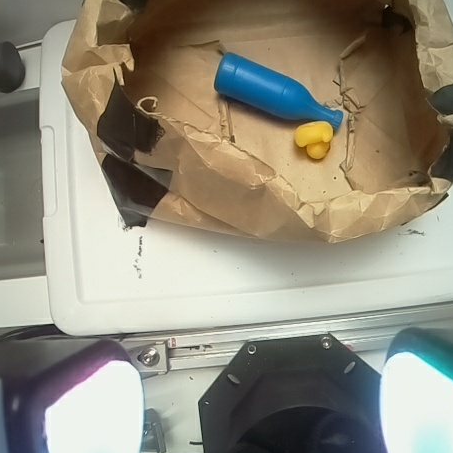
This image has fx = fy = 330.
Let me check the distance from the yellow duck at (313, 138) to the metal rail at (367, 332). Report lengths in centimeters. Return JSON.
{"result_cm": 16.9}
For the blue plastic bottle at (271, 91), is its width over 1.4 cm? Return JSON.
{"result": true}
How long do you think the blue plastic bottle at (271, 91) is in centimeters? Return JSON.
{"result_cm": 11.2}
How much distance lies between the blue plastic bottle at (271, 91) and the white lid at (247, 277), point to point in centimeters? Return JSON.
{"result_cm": 15.5}
